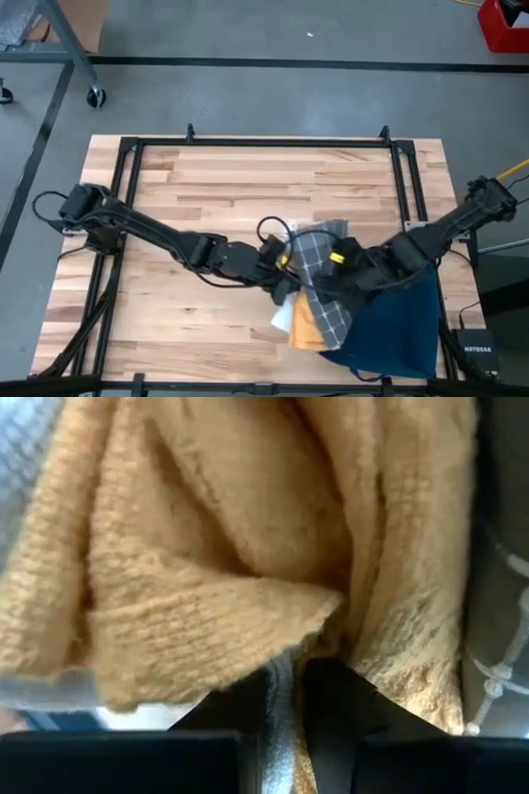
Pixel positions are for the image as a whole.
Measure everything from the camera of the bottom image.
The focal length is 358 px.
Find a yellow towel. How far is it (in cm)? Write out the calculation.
Position in the image: (214, 563)
Edge pixels: (13, 547), (467, 565)
Apparent size = sqrt((467 - 13)^2 + (565 - 547)^2) = 454 px
Actual size ≈ 10.4 cm
Distance from the camera = focal length * actual size / apparent size = 358 * 10.4 / 454 = 8.2 cm
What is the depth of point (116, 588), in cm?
8.0
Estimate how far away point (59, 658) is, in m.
0.080
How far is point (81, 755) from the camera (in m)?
0.035
